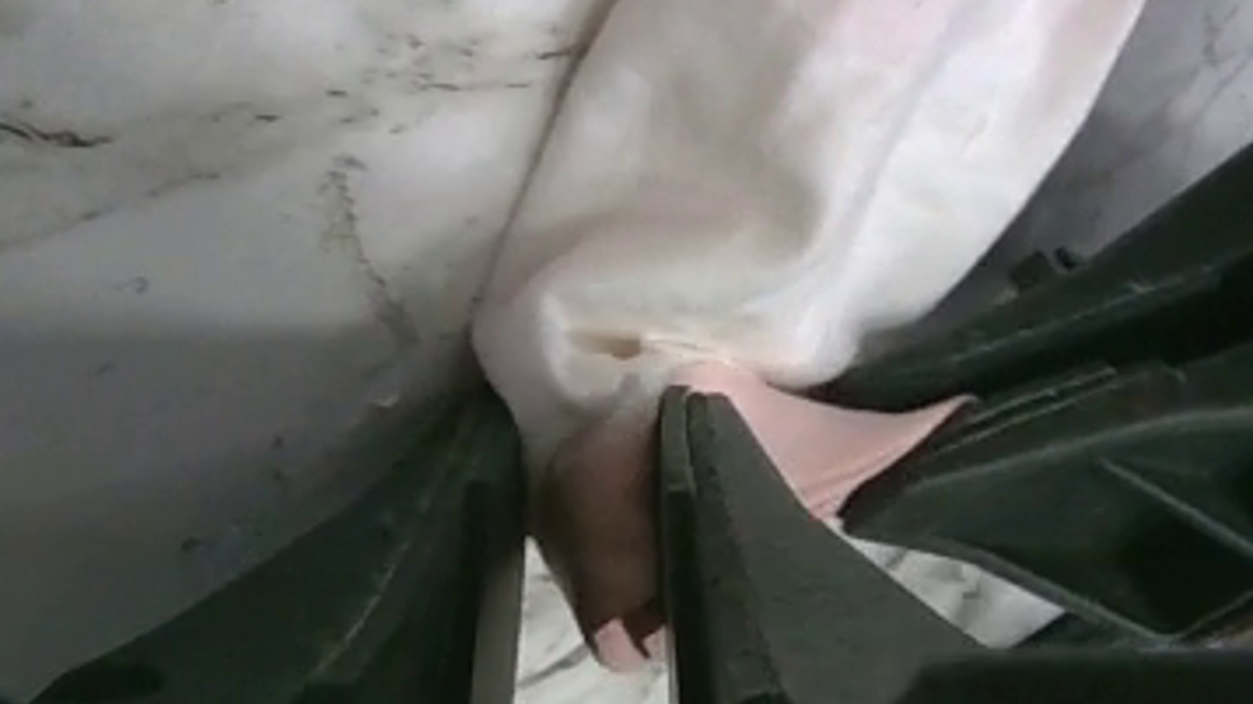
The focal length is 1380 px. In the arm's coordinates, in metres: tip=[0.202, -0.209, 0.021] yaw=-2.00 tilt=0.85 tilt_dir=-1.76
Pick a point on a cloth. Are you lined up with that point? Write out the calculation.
Cloth: pixel (855, 50)
Spot straight below the gripper: (589, 418)
Offset right in the image ≈ 0.029 m
Offset up in the image ≈ 0.037 m
Image right, in the arm's axes = (cos(yaw), sin(yaw)) = (cos(-2.00), sin(-2.00)) = (-0.416, -0.909)
Image up, in the arm's axes = (-sin(yaw), cos(yaw)) = (0.909, -0.416)
Move = offset right × image right + offset up × image up = 0.029 × (-0.416, -0.909) + 0.037 × (0.909, -0.416) = (0.022, -0.042) m
Target = tip + move = (0.202, -0.209) + (0.022, -0.042) = (0.224, -0.251) m
Distance to move = √(0.022² + (-0.042)²) = 0.047 m
Lined up (within 0.02 m)? 0.047 ≥ 0.02, so no
